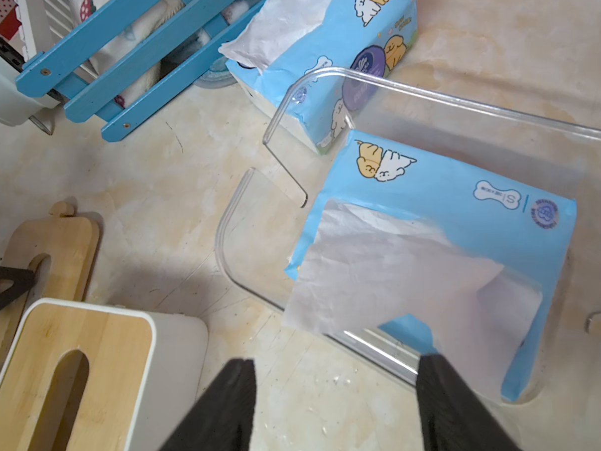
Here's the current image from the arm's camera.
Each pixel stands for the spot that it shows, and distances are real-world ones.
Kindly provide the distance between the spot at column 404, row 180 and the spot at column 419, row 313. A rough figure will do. 0.08 meters
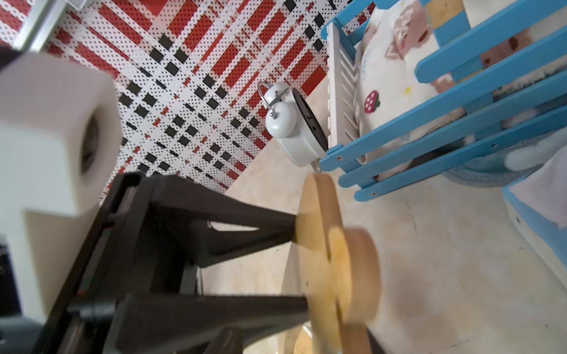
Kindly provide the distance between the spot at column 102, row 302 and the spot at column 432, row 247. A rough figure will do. 0.29 meters
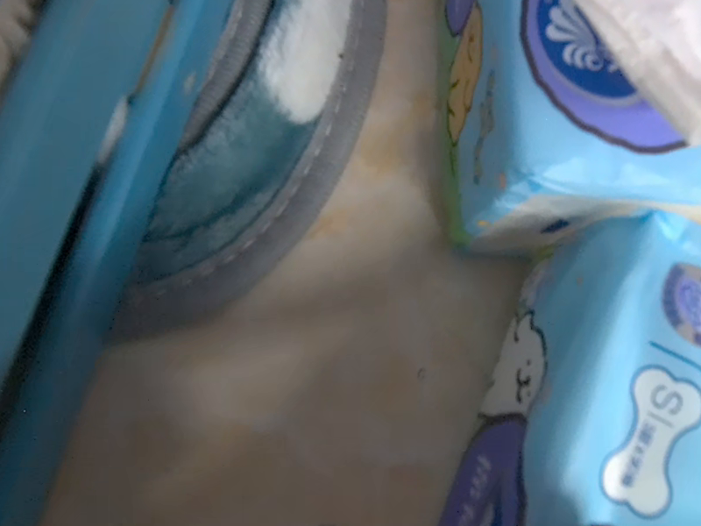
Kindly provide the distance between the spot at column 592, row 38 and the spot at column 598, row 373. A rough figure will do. 0.06 meters
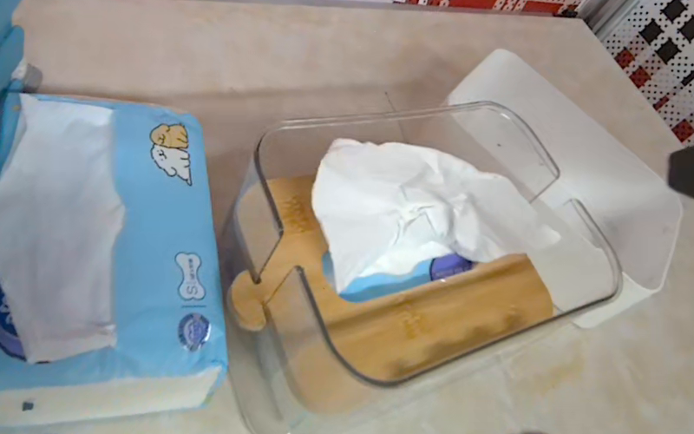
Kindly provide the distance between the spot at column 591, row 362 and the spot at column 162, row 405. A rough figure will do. 0.30 meters
